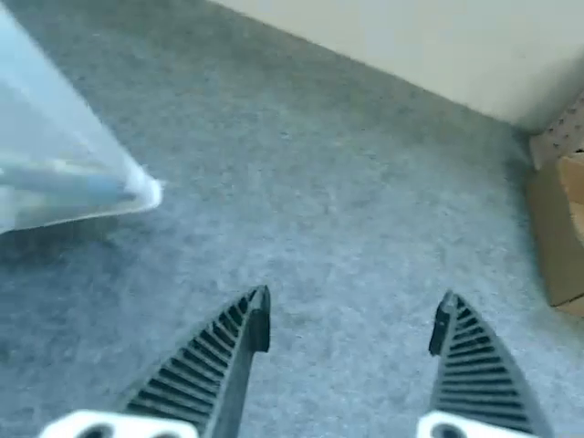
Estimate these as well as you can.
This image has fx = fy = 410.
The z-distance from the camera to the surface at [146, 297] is 271 millimetres.
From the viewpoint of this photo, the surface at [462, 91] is 495 millimetres away.
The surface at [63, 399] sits 230 millimetres from the camera.
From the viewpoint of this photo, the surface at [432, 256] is 368 millimetres away.
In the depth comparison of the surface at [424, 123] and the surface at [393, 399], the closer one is the surface at [393, 399].
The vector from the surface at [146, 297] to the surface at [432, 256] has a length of 240 millimetres.
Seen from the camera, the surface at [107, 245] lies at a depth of 280 millimetres.
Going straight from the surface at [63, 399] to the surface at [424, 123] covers 414 millimetres.
